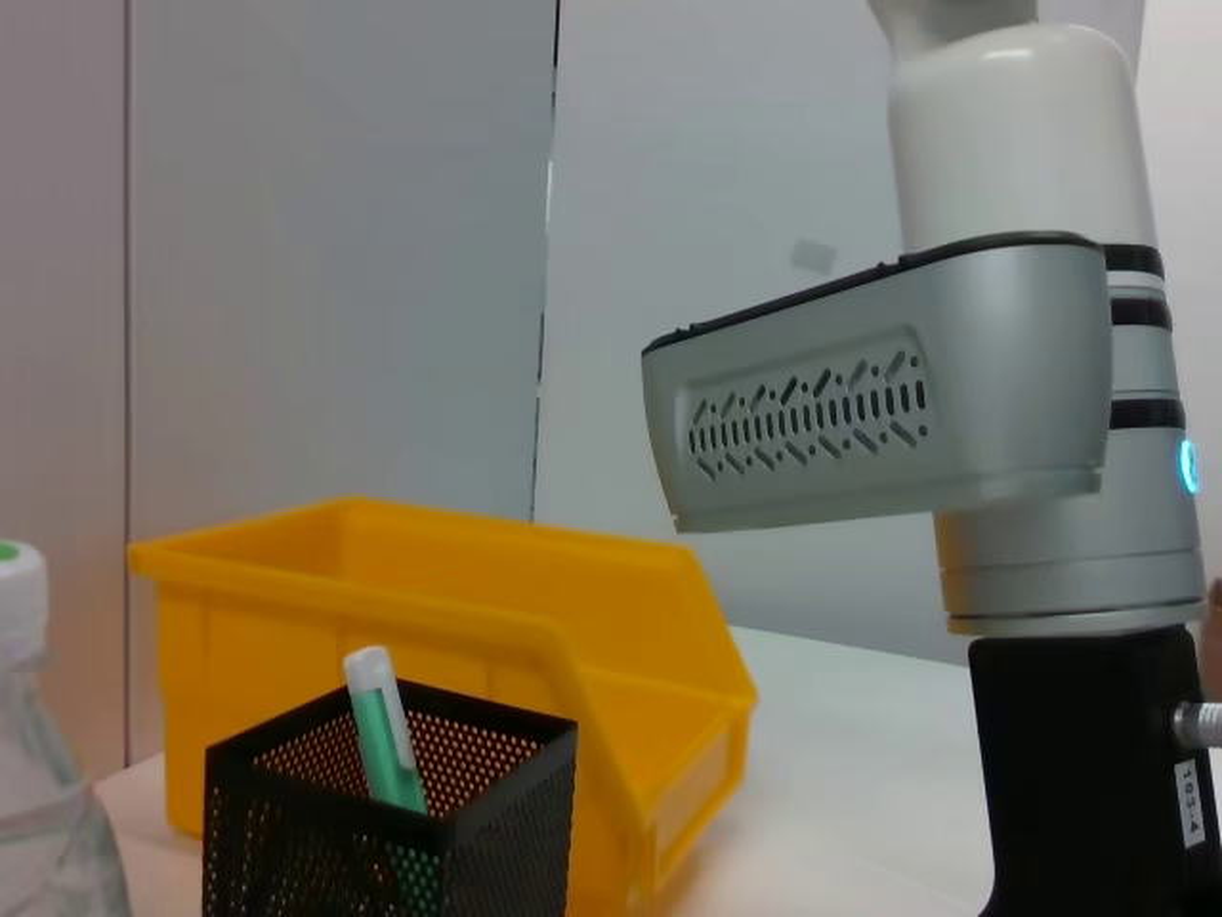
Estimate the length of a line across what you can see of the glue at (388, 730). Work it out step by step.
True span ~ 1.4 cm
Edge pixels: (359, 738), (408, 726)
Span in the image = sqrt((408 - 359)**2 + (738 - 726)**2) = 50 px
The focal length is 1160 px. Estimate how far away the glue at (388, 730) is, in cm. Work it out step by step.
Distance = focal length * true span / span in the image = 1160 * 1.4 / 50 = 32.5 cm
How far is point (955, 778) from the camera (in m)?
0.59
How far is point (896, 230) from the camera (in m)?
0.83
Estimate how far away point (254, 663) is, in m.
0.44
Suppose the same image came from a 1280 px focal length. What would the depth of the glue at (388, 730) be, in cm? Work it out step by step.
Distance = focal length * true span / span in the image = 1280 * 1.4 / 50 = 35.8 cm
